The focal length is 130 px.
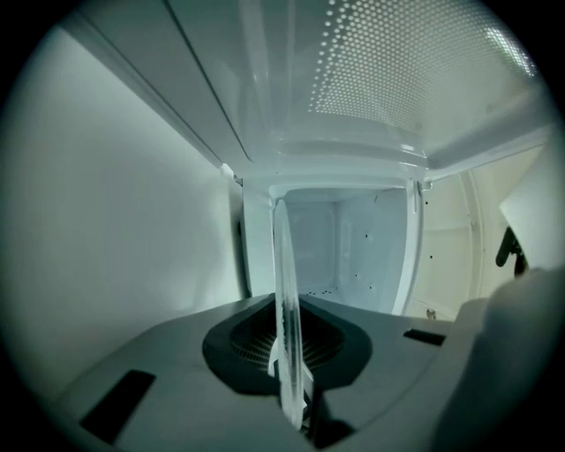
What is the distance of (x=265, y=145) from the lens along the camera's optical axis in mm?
76

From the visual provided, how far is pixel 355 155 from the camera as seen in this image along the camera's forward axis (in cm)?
8.7

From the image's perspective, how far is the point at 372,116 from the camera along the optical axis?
0.05 m

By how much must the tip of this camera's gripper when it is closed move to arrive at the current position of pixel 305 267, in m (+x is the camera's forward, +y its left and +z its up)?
(0.287, -0.066, -0.070)

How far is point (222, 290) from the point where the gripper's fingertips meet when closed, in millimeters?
67

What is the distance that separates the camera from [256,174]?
11.7 centimetres

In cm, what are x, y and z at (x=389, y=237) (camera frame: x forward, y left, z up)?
(16.9, -16.6, -1.4)

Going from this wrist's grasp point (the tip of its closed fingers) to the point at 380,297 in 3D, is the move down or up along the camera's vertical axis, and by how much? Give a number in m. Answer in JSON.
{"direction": "down", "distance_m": 0.069}

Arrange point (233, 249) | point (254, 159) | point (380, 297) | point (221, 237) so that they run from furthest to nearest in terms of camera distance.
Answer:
point (380, 297) → point (233, 249) → point (221, 237) → point (254, 159)

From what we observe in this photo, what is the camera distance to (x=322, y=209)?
37.7 cm

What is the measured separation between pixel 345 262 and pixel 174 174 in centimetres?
40.3

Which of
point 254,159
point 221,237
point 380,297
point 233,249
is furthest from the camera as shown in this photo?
point 380,297

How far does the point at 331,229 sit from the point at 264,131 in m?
0.36

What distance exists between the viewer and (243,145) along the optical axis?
7.3cm

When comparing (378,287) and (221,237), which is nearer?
(221,237)

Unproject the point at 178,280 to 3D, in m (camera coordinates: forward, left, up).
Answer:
(0.065, 0.061, -0.031)

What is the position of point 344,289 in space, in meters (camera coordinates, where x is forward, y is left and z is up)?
(0.342, -0.184, -0.176)

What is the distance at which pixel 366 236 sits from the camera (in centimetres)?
25.9

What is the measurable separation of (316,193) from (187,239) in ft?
0.92

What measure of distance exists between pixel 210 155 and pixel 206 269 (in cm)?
8.6

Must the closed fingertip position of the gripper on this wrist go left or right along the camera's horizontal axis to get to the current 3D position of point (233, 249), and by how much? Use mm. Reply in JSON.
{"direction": "left", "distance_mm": 66}

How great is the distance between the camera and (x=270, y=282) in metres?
0.15

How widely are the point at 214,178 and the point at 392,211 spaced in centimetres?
23.1

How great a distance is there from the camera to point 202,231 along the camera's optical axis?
0.10 metres

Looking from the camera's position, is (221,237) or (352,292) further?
(352,292)

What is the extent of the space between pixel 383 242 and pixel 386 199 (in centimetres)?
7.1
